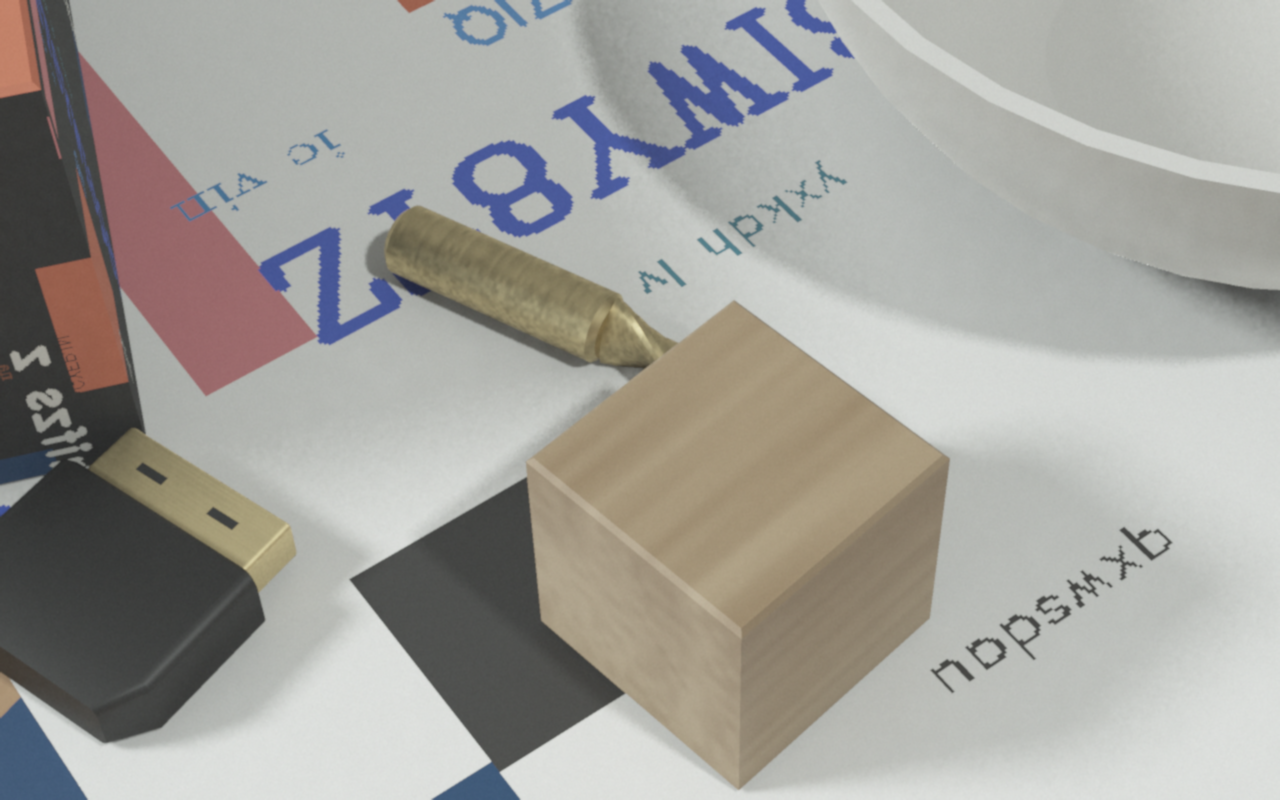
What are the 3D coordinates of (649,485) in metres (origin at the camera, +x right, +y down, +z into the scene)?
(0.001, 0.010, 0.280)

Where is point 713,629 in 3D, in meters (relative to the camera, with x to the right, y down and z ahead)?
(0.008, 0.026, 0.271)

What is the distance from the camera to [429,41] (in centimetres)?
37.8

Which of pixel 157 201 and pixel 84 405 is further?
pixel 157 201

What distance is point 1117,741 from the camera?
0.297m

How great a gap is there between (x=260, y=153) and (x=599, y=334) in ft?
0.221

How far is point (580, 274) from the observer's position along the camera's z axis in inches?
13.67

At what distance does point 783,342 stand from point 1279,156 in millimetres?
101

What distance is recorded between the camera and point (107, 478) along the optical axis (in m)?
0.315

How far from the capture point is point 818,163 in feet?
1.180

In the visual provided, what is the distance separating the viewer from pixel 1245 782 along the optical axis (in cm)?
29.3

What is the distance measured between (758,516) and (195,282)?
0.109 m

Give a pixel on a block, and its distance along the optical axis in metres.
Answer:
(736, 539), 0.275 metres

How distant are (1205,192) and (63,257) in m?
0.137

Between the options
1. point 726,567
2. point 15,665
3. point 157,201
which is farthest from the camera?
point 157,201

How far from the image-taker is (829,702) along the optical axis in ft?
0.981

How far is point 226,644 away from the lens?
30.4cm

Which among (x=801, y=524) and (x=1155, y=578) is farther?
(x=1155, y=578)
